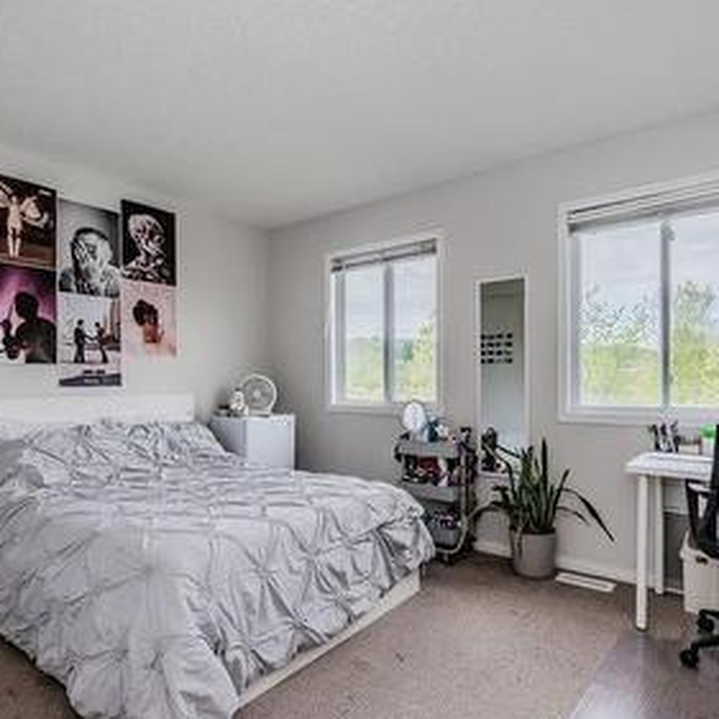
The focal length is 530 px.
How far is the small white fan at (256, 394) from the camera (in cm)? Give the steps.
Endpoints: (258, 373), (258, 415)
Actual span ≈ 34.0 cm
Span in pixels = 415 - 373 = 42 px
Depth = focal length · actual span / span in pixels = 530 · 34.0 / 42 = 429.0 cm
